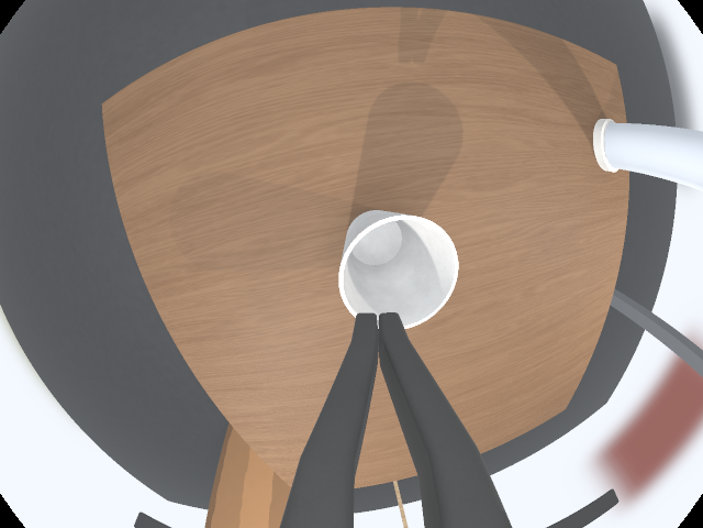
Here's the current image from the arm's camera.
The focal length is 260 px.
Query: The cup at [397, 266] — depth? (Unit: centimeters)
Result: 26.7 cm from the camera.
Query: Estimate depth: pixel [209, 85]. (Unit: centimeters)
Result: 19.8 cm.
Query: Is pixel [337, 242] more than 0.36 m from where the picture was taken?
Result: No
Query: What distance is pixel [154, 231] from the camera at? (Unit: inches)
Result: 9.7 in or so.
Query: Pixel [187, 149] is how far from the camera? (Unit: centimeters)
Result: I'd estimate 22.0 cm.
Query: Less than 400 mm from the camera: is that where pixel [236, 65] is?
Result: Yes
